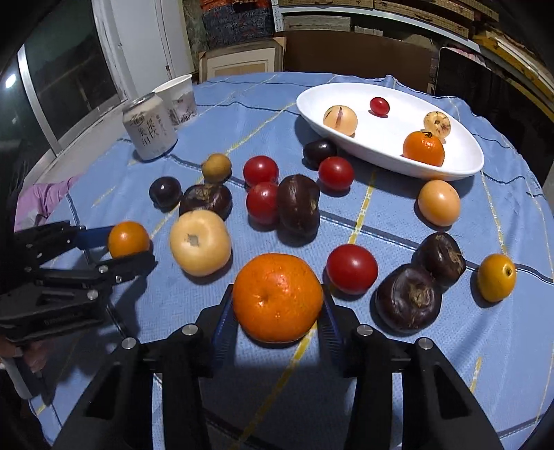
The depth of the mandarin at (277, 298) is 0.09 m.
Point (455, 261) lies at roughly 0.10 m from the camera.
Of point (175, 266) and point (213, 385), the one nearer the lens is point (213, 385).
The depth of point (417, 200) is 0.16 m.
Measured point to point, point (175, 266) and the mandarin at (277, 298) are 0.10 m apart.
The estimated depth of point (405, 255) from the camera is 0.14 m.
Ranking point (206, 96) and point (418, 279) by depth, the farther comes out as point (206, 96).
